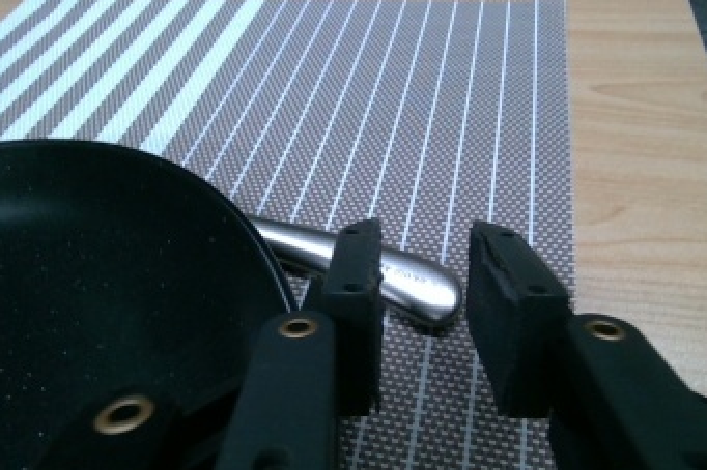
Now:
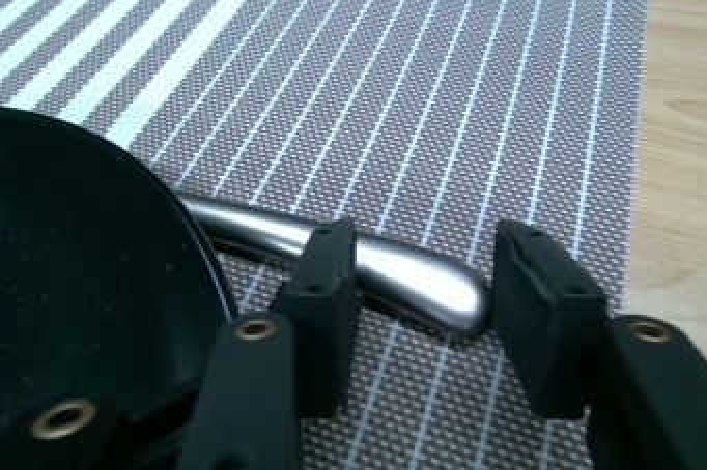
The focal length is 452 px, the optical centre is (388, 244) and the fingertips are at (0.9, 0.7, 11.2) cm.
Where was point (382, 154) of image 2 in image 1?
[363, 163]
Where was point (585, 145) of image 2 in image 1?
[530, 141]
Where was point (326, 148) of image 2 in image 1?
[317, 158]
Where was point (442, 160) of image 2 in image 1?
[413, 165]
